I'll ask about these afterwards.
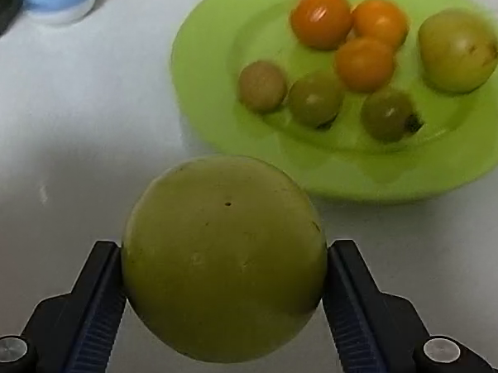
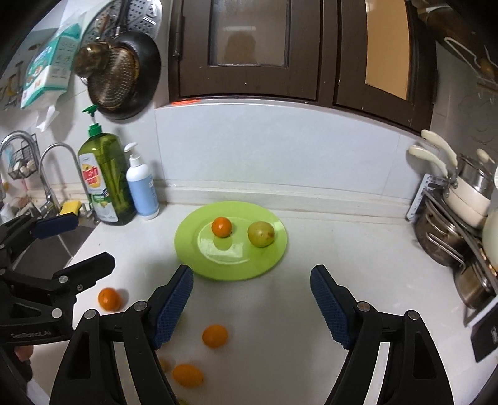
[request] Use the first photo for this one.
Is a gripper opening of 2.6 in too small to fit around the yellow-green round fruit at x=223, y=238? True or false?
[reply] false
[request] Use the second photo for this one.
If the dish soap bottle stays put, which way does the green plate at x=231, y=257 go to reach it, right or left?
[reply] left
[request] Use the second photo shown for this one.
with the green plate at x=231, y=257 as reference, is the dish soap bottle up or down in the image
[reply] up
